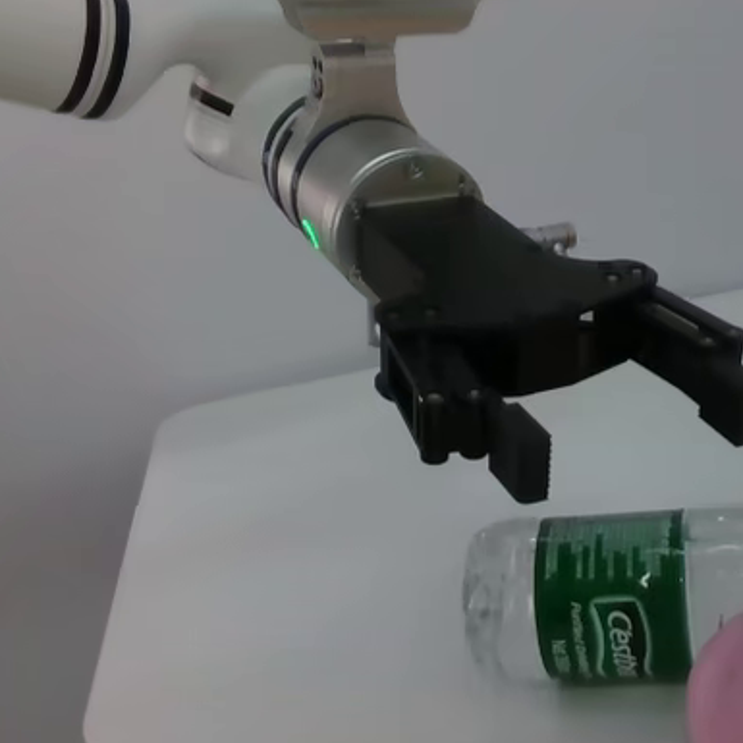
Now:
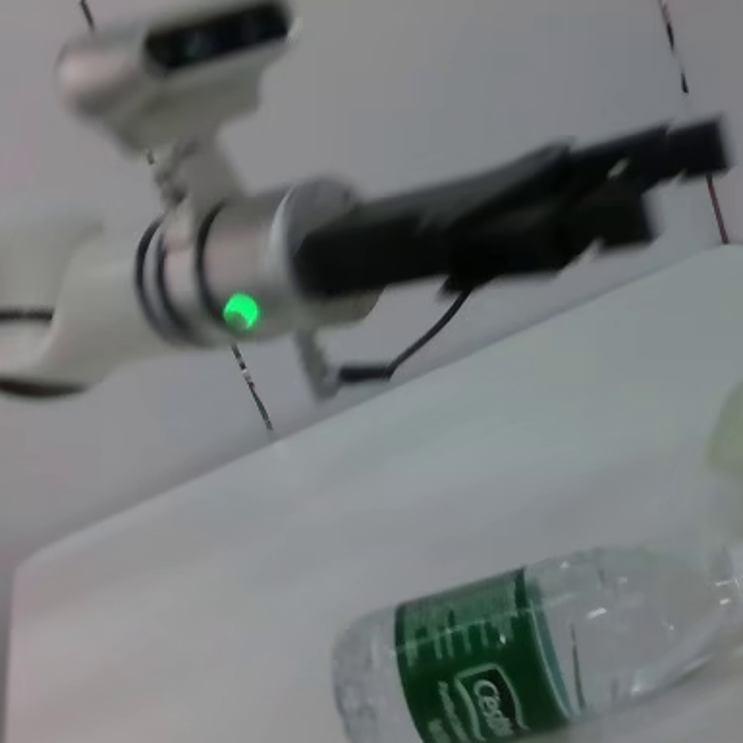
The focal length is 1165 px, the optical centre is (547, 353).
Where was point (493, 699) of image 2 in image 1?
[624, 633]
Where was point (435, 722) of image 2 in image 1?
[559, 643]
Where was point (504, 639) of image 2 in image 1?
[649, 576]
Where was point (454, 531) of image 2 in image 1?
[596, 472]
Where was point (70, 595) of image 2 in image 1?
[208, 455]
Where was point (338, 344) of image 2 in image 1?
hidden
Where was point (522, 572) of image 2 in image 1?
[680, 513]
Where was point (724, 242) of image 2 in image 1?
out of view
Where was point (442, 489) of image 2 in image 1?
[590, 430]
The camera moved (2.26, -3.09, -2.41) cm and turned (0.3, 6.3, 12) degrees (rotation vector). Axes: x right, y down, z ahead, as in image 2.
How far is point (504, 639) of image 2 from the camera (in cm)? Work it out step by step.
Match in image 1: (649, 576)
Lens distortion: small
Corrected for the turn = (649, 576) rotated by (-0.3, -6.3, -12) degrees = (566, 568)
Disparity in y = 568 - 639 = -71 px
Pixels from centre = 568 - 353 = 215 px
Depth = (focal length · move down - pixels from centre · move ahead) / disparity = (1165 · (-3.09) - 215 · (-2.41)) / (-71) = (-3599.85 - (-518.15)) / (-71) = -3081.7 / (-71) = 43.4 cm
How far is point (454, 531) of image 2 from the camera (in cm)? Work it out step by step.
Match in image 1: (596, 472)
Lens distortion: small
Corrected for the turn = (596, 472) rotated by (-0.3, -6.3, -12) degrees = (493, 479)
Disparity in y = 479 - 531 = -52 px
Pixels from centre = 479 - 353 = 126 px
Depth = (focal length · move down - pixels from centre · move ahead) / disparity = (1165 · (-3.09) - 126 · (-2.41)) / (-52) = (-3599.85 - (-303.66)) / (-52) = -3296.19 / (-52) = 63.4 cm
